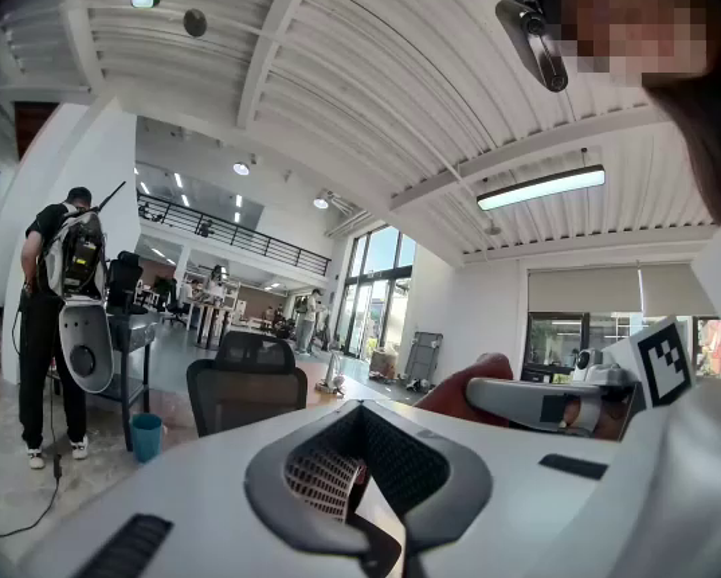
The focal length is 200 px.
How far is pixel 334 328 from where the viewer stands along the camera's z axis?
271.25 inches

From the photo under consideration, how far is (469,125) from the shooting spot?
1.49 m

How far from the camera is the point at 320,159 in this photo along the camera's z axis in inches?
82.33

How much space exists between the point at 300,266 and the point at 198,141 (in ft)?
18.67

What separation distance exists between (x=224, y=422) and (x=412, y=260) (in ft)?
17.49

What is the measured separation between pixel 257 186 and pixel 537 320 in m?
8.58

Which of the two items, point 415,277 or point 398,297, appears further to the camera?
point 398,297

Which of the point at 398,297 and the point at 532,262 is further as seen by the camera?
the point at 398,297

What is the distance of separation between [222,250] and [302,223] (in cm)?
307.5

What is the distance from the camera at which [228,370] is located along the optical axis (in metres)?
0.71

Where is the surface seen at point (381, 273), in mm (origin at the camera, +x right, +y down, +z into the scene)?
(666, -484, 6270)

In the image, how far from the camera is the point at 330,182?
228.3 cm

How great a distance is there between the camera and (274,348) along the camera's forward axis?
89.4cm

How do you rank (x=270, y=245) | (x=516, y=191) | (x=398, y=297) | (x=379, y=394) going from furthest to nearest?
(x=270, y=245), (x=398, y=297), (x=516, y=191), (x=379, y=394)

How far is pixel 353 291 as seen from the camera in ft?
22.77

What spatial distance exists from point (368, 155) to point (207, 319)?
3.88 metres

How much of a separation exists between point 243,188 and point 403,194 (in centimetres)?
623.1

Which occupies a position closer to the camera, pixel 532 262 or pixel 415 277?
pixel 532 262

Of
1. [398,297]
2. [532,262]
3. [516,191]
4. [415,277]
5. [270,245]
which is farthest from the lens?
[270,245]

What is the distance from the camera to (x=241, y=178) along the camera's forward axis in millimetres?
5959

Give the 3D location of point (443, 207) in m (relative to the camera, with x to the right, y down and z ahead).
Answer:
(1.209, -1.196, 2.758)

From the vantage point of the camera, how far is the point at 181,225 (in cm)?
536.2

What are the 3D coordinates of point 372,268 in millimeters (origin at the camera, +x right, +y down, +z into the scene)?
(402, -697, 6728)
